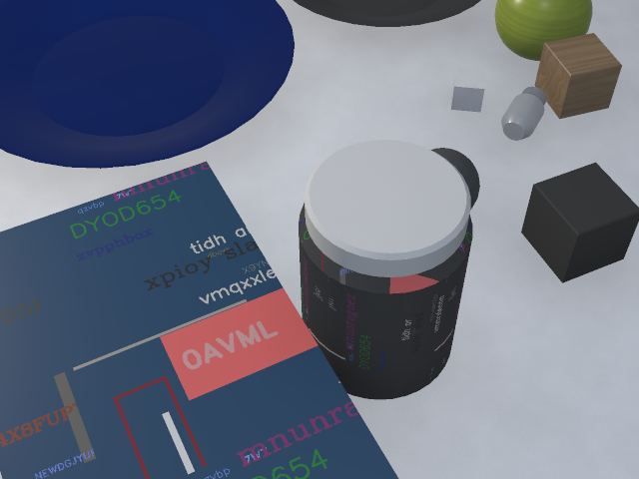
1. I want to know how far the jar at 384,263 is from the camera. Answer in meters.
Along the camera's viewing axis, the jar at 384,263 is 0.349 m out.
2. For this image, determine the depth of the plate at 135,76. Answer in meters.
The image puts the plate at 135,76 at a depth of 0.592 m.
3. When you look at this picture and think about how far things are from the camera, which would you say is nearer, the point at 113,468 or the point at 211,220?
Depth-wise, of the point at 113,468 and the point at 211,220, the nearer is the point at 113,468.
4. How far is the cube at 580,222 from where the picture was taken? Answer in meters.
Relative to the camera, the cube at 580,222 sits at a depth of 0.451 m.
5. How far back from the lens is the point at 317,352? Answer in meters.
From where the picture was taken, the point at 317,352 is about 0.406 m away.
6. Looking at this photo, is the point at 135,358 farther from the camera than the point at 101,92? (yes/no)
no
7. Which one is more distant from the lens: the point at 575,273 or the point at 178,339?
Depth comparison of the point at 575,273 and the point at 178,339: the farther is the point at 575,273.
